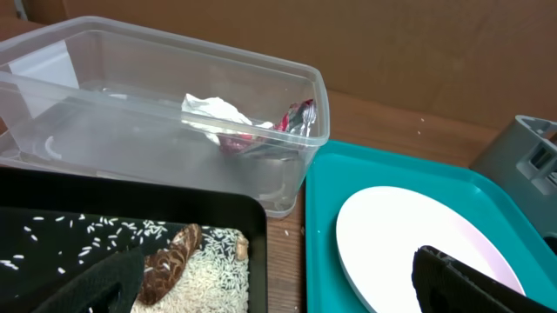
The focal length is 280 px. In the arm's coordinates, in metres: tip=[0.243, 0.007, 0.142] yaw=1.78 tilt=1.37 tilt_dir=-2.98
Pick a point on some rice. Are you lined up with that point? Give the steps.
Rice: at (210, 290)
Where the gripper would land, going straight down: below the image
Error right in the image ~ -0.021 m
Error up in the image ~ 0.058 m
Image right, in the arm's axes = (cos(yaw), sin(yaw)) = (cos(1.78), sin(1.78)) = (-0.208, 0.978)
Image up, in the arm's axes = (-sin(yaw), cos(yaw)) = (-0.978, -0.208)
Move = error right * image right + error up * image up = -0.021 * (-0.208, 0.978) + 0.058 * (-0.978, -0.208) = (-0.052, -0.033) m
Goal = tip + move = (0.243, 0.007) + (-0.052, -0.033) = (0.191, -0.026) m
Distance to move = sqrt((-0.052)**2 + (-0.033)**2) = 0.062 m
Lined up (within 0.02 m)? 0.062 >= 0.02, so no
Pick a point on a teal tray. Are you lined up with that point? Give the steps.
Teal tray: at (351, 168)
Where the gripper would land, going straight down: below the image
Error right in the image ~ 0.139 m
Error up in the image ~ 0.253 m
Image right, in the arm's axes = (cos(yaw), sin(yaw)) = (cos(1.78), sin(1.78)) = (-0.208, 0.978)
Image up, in the arm's axes = (-sin(yaw), cos(yaw)) = (-0.978, -0.208)
Move = error right * image right + error up * image up = 0.139 * (-0.208, 0.978) + 0.253 * (-0.978, -0.208) = (-0.276, 0.083) m
Goal = tip + move = (0.243, 0.007) + (-0.276, 0.083) = (-0.033, 0.090) m
Distance to move = sqrt((-0.276)**2 + 0.083**2) = 0.288 m
Lined up (within 0.02 m)? 0.288 >= 0.02, so no
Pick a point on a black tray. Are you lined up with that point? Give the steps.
Black tray: at (36, 190)
Where the gripper would land, going straight down: below the image
Error right in the image ~ -0.183 m
Error up in the image ~ 0.116 m
Image right, in the arm's axes = (cos(yaw), sin(yaw)) = (cos(1.78), sin(1.78)) = (-0.208, 0.978)
Image up, in the arm's axes = (-sin(yaw), cos(yaw)) = (-0.978, -0.208)
Move = error right * image right + error up * image up = -0.183 * (-0.208, 0.978) + 0.116 * (-0.978, -0.208) = (-0.075, -0.203) m
Goal = tip + move = (0.243, 0.007) + (-0.075, -0.203) = (0.168, -0.196) m
Distance to move = sqrt((-0.075)**2 + (-0.203)**2) = 0.216 m
Lined up (within 0.02 m)? 0.216 >= 0.02, so no
